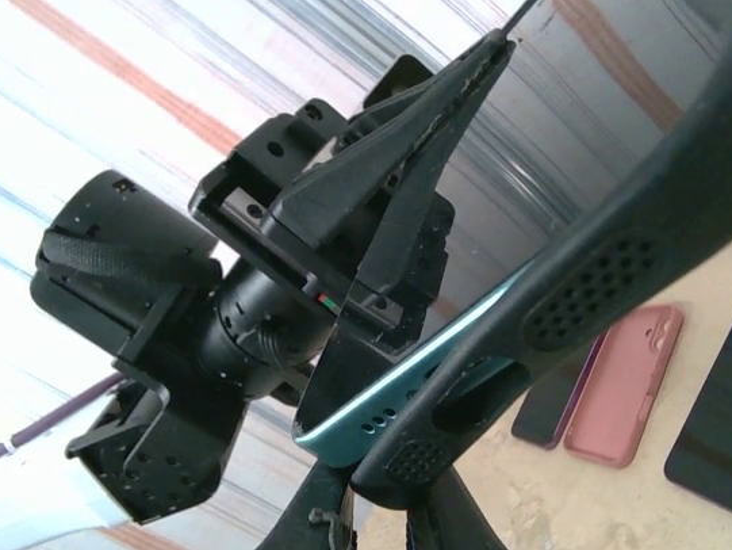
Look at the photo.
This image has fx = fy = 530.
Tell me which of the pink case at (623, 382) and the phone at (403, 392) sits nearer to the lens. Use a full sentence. Out of the pink case at (623, 382) and the phone at (403, 392), closest to the camera is the phone.
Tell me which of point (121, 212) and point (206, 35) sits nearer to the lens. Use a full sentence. Out of point (121, 212) and point (206, 35), closest to the camera is point (121, 212).
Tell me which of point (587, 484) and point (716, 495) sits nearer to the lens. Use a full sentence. Out of point (587, 484) and point (716, 495), closest to the camera is point (716, 495).
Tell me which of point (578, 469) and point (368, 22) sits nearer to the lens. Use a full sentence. Out of point (578, 469) and point (368, 22), closest to the camera is point (578, 469).
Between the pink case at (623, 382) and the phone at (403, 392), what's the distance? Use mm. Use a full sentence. distance from the pink case at (623, 382) to the phone at (403, 392) is roughly 452 millimetres
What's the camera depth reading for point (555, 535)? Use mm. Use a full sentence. From the viewpoint of this photo, point (555, 535) is 433 millimetres away.
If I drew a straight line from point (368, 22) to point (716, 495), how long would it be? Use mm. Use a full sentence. The actual distance between point (368, 22) and point (716, 495) is close to 724 millimetres.
